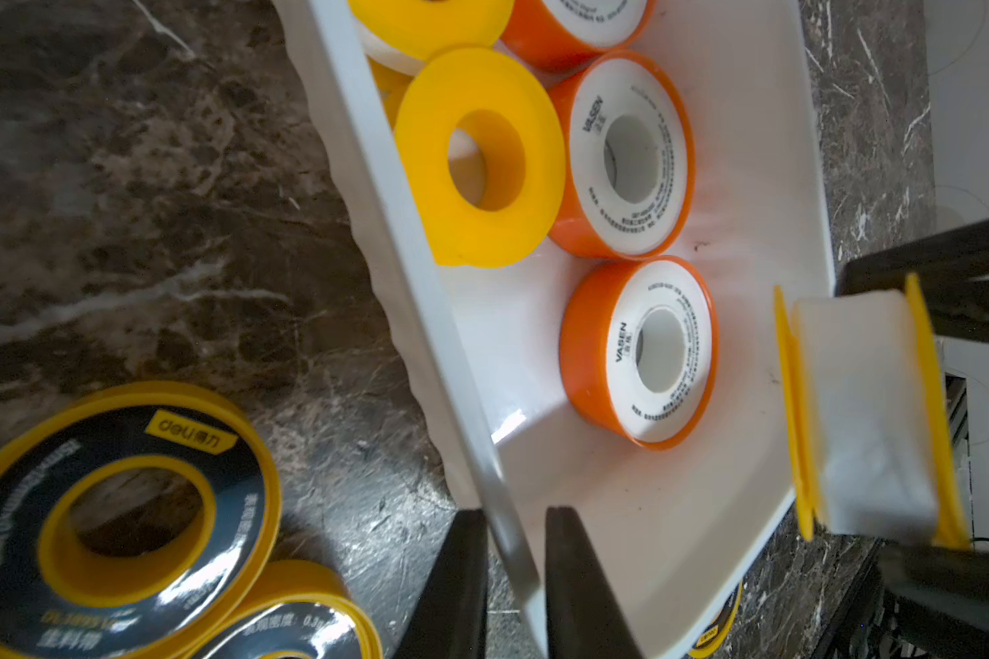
Query: How far forward is the white storage box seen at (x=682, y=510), measured from the fingertips along where the gripper points? (Unit: meters) A rough figure will do.
Result: 0.04 metres
Query: Which way and how far, horizontally and vertically, to line the fingers up with the ringed yellow spool seen at (x=31, y=607)? (Unit: meters) A rough figure will do.
Result: left: 0.09 metres and down: 0.00 metres
Query: How much do the fingers need to go left or right to get in line with the white storage box? (Unit: meters) A rough figure will do.
Result: right: 0.06 metres
